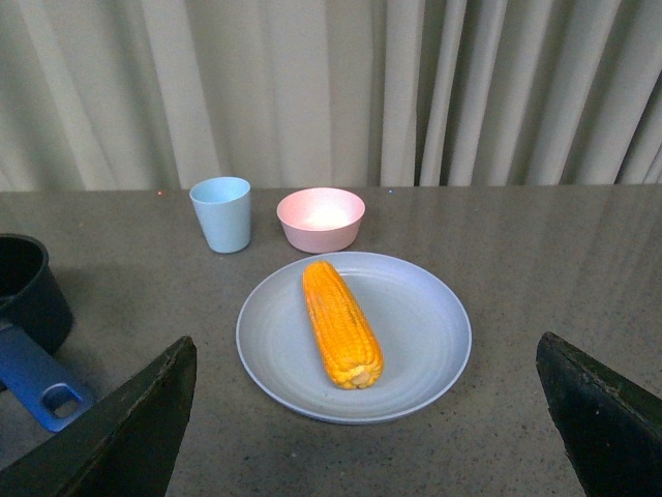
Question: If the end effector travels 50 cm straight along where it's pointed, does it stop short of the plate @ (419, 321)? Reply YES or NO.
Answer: NO

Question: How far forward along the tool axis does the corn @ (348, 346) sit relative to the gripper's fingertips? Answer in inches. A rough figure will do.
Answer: 7

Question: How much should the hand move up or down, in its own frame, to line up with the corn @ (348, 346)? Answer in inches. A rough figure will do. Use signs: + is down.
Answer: 7

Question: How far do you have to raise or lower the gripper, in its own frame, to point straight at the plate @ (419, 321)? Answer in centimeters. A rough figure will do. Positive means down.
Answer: 21

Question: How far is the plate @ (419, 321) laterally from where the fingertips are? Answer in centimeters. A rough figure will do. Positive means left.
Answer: -8

